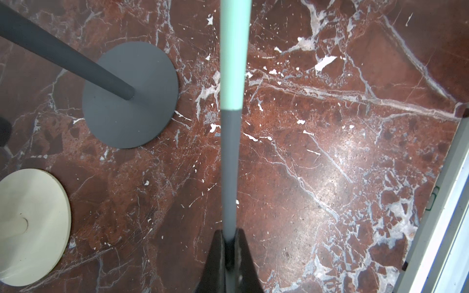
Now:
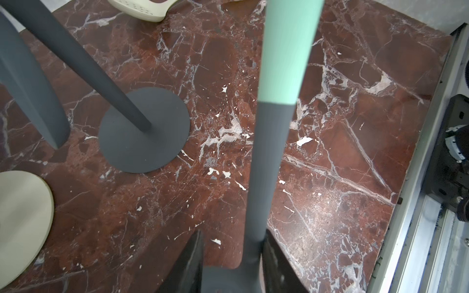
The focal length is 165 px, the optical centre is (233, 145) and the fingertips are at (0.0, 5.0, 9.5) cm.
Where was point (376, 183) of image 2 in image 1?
[432, 95]
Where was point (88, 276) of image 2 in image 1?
[117, 252]
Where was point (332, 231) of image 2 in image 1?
[371, 168]
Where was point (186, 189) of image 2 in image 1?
[190, 153]
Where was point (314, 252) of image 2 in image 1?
[350, 194]
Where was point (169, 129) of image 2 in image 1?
[155, 89]
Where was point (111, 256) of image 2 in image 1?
[132, 231]
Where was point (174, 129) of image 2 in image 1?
[161, 88]
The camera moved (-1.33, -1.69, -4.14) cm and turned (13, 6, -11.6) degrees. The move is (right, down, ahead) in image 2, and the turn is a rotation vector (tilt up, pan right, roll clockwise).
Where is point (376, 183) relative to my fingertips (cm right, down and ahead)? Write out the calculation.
Match in image 1: (432, 95)
Lens distortion: small
With the camera's turn undone = (432, 95) rotated by (-13, -6, 11.6) degrees = (394, 171)
Disparity in x = 394 - 376 = 18 px
Pixels from centre = 394 - 233 = 161 px
Depth = (focal length * move right - pixels from centre * move ahead) / disparity = (165 * (-1.33) - 161 * (-4.14)) / 18 = (-219.45 - (-666.54)) / 18 = 447.09 / 18 = 24.8 cm
Right of the camera ~ 21.5 cm
Down from the camera ~ 5.3 cm
From the fingertips = (right, down, depth) - fingertips = (21.5, 5.3, 24.8) - (0.0, 5.0, 9.5) = (21.5, 0.3, 15.3) cm
Is that point where the fingertips would close? no
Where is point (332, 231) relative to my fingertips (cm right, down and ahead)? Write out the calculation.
Match in image 1: (371, 168)
Lens distortion: small
With the camera's turn undone = (371, 168) rotated by (-13, -6, 11.6) degrees = (342, 231)
Disparity in x = 342 - 332 = 10 px
Pixels from centre = 342 - 233 = 109 px
Depth = (focal length * move right - pixels from centre * move ahead) / disparity = (165 * (-1.33) - 109 * (-4.14)) / 10 = (-219.45 - (-451.26)) / 10 = 231.81 / 10 = 23.2 cm
Right of the camera ~ 14.0 cm
Down from the camera ~ 11.4 cm
From the fingertips = (right, down, depth) - fingertips = (14.0, 11.4, 23.2) - (0.0, 5.0, 9.5) = (14.0, 6.4, 13.7) cm
Is that point where the fingertips would close? no
